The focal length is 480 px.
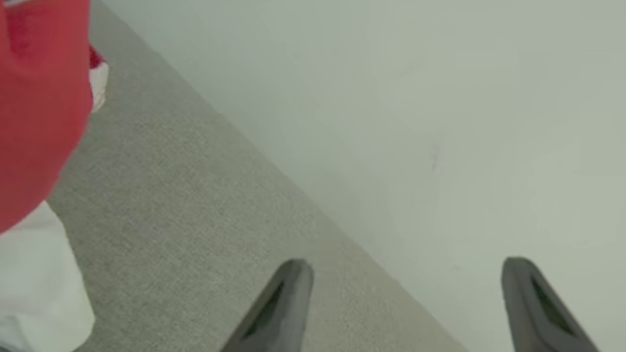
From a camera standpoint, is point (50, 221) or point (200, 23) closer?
point (50, 221)

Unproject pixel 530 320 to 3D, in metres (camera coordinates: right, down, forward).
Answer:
(0.039, 0.026, 0.077)

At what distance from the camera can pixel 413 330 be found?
0.403 m

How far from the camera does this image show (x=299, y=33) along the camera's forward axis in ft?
1.878

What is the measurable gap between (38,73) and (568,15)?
549 millimetres

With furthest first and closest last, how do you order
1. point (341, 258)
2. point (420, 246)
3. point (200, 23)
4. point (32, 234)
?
point (420, 246) > point (200, 23) > point (341, 258) > point (32, 234)

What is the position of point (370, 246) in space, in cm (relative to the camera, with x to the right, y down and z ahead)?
(8.4, 10.1, 66.7)

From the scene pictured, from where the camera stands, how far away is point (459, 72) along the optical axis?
0.560m

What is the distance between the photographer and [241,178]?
361mm

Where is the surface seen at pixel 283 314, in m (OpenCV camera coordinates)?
(-0.005, 0.026, 0.087)

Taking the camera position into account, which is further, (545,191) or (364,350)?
(545,191)

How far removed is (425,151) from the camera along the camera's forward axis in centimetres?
60.3

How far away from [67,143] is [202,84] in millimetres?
468

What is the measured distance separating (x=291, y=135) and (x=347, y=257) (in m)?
0.252

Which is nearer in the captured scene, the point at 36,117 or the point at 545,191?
the point at 36,117

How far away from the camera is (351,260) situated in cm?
40.9

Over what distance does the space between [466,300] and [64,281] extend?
614 mm

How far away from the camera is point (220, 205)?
31.4 centimetres

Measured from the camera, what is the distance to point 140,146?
0.981 feet

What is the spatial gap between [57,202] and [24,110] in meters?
0.102

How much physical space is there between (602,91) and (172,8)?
0.514 m

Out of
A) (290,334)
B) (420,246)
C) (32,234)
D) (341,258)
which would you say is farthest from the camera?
(420,246)

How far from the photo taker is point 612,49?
0.525 meters
